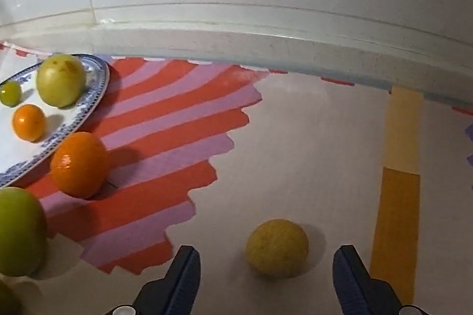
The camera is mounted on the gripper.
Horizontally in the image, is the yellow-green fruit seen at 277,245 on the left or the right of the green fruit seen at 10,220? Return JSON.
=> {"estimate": "right"}
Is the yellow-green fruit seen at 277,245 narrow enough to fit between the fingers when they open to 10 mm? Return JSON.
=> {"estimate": false}
